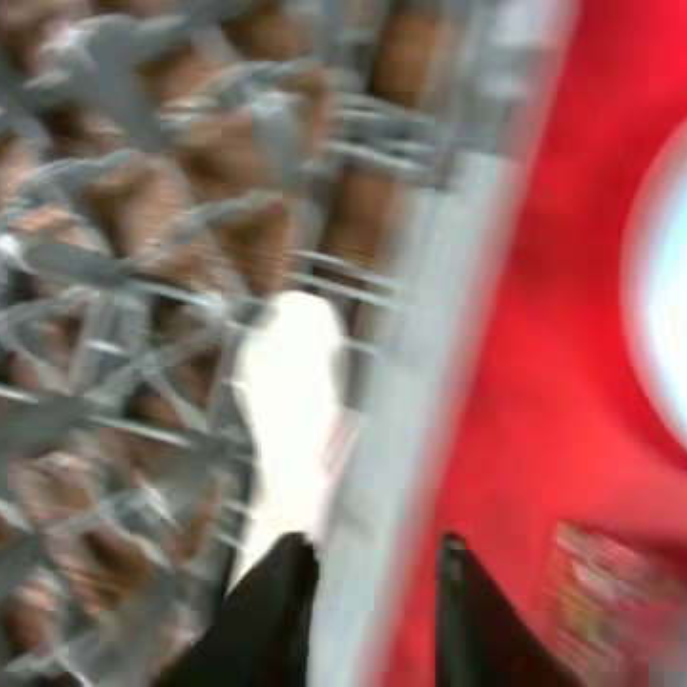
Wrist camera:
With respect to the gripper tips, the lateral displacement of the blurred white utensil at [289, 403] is 0.03 m to the left.
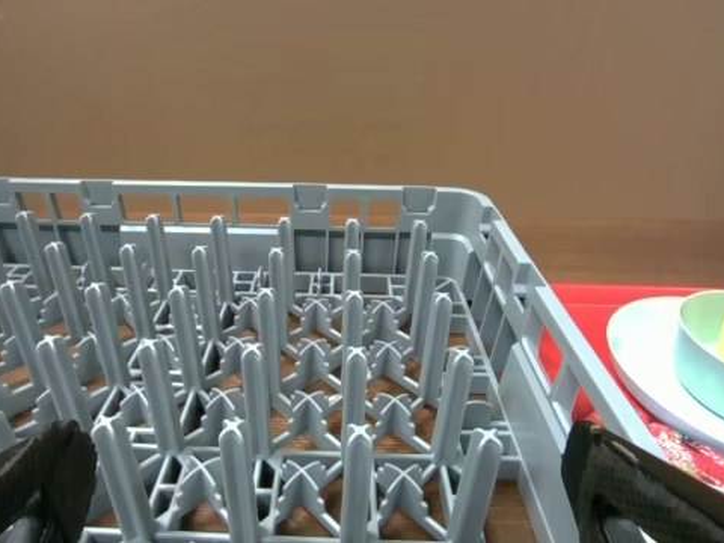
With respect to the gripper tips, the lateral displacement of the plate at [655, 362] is 0.23 m to the right.
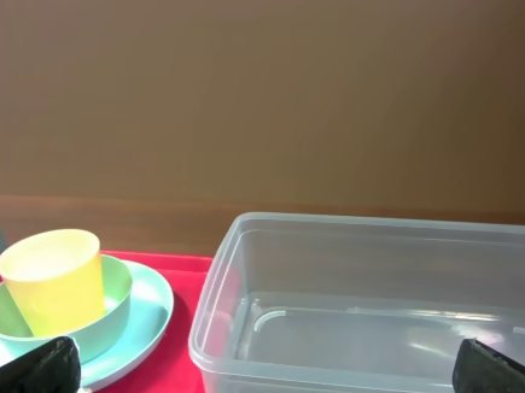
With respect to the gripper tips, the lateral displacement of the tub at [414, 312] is 0.14 m to the right.
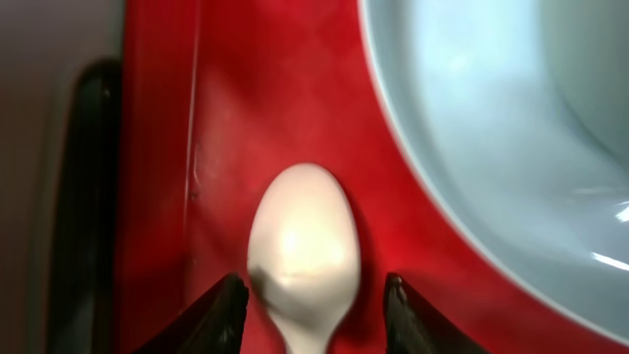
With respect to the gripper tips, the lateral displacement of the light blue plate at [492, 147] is 0.05 m to the right.
